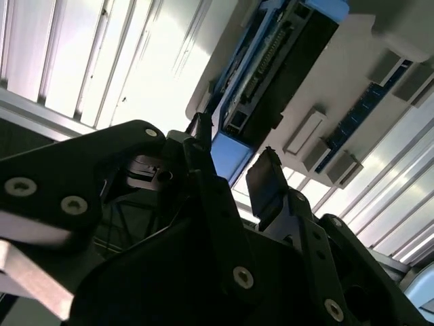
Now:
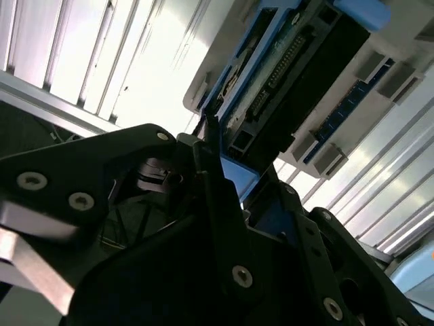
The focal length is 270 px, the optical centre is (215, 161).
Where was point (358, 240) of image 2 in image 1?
[372, 249]
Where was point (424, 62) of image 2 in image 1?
out of view
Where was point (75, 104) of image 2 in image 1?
[72, 118]
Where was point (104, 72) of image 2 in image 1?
[100, 82]
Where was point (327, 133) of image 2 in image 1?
[340, 140]
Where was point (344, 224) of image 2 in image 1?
[357, 233]
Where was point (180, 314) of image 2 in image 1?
on the gripper
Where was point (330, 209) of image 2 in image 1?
[342, 218]
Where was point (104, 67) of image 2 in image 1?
[100, 77]
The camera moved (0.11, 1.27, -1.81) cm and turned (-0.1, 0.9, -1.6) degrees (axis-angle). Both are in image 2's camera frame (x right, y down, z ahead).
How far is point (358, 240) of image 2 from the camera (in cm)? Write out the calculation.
Match in image 1: (372, 249)
Lens distortion: small
With the camera's turn undone = (372, 249) rotated by (0.1, -0.9, 1.6) degrees = (364, 252)
Shift in y = 252 - 240 = 12 px
Pixels from centre = 252 - 161 = 91 px
Depth = (focal length * move down - pixels from centre * move ahead) / shift = (270 * 1.27 - 91 * (-1.81)) / 12 = (342.9 - (-164.71)) / 12 = 507.61 / 12 = 42.3 cm
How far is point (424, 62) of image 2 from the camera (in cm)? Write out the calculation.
Match in image 1: out of view, so can't triangulate
Estimated depth ≈ 28.7 cm
